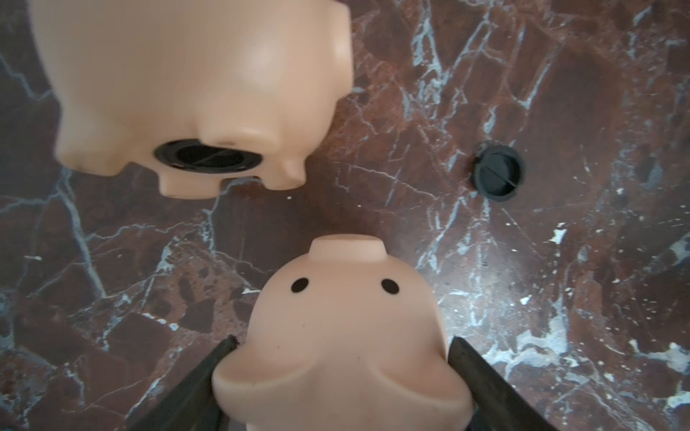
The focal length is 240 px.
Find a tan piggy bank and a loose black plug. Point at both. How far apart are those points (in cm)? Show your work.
Tan piggy bank: pixel (194, 75), depth ~ 7.3 cm
Loose black plug: pixel (498, 174), depth ~ 16.9 cm
Offset in the image plane ~ 15.4 cm
Depth offset = 16.9 - 7.3 = 9.6 cm
Distance = sqrt(offset in the image plane**2 + depth offset**2) = sqrt(15.4**2 + 9.6**2) = 18.1 cm
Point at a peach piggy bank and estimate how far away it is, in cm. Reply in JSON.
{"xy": [348, 320], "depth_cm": 8.5}
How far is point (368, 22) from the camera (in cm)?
16.5
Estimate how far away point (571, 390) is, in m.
0.184
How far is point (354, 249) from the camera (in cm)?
10.9
